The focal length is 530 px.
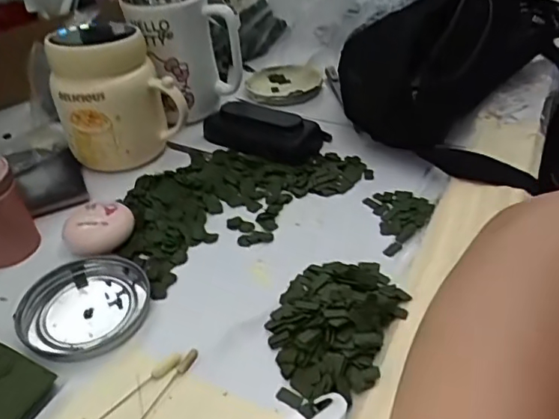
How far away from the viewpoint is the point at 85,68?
400 millimetres

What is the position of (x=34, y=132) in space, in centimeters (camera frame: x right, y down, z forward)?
(-23.7, -7.4, 51.3)

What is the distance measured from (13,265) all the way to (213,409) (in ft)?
0.646

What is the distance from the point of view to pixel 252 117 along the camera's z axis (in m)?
0.466

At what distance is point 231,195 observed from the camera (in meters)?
0.420

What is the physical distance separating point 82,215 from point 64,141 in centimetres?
14.3

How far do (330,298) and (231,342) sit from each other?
6.4 centimetres

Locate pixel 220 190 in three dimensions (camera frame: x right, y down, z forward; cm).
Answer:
(-4.7, -1.5, 42.5)

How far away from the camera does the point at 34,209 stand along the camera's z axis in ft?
1.376

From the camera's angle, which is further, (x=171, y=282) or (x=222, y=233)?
(x=222, y=233)

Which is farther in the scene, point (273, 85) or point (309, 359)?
point (273, 85)

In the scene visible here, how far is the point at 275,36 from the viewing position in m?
0.662

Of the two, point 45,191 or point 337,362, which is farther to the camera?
point 45,191

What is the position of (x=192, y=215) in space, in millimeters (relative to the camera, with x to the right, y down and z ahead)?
(-66, 4, 399)

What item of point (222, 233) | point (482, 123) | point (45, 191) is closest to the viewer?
point (222, 233)

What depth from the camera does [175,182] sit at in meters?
0.429

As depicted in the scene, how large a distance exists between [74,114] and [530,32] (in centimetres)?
43.5

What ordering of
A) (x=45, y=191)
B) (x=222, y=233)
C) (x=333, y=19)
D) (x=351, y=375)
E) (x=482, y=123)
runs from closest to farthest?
(x=351, y=375) → (x=222, y=233) → (x=45, y=191) → (x=482, y=123) → (x=333, y=19)

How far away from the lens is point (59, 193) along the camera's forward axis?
42.9cm

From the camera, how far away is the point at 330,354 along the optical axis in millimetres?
289

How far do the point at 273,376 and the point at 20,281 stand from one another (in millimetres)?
192

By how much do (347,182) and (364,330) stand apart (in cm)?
15.6

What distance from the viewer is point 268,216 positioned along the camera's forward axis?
0.395 metres
